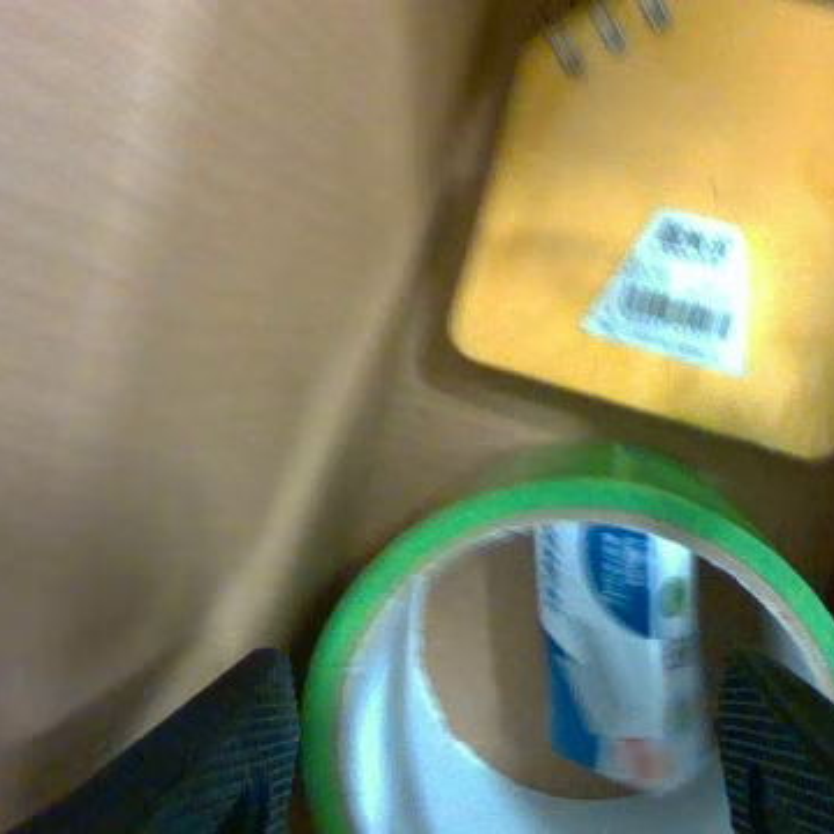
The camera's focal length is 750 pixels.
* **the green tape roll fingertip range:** 0.033 metres
